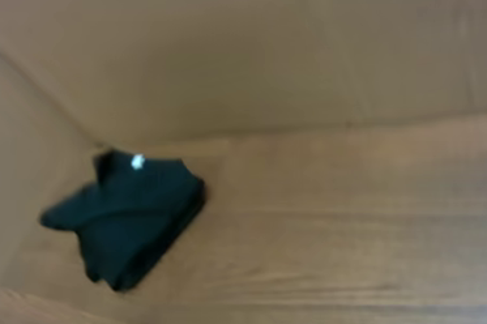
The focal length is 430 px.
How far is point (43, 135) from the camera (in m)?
1.006
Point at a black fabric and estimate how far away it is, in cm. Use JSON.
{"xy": [132, 210], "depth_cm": 67.9}
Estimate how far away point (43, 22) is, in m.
0.726
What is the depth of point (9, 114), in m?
0.940
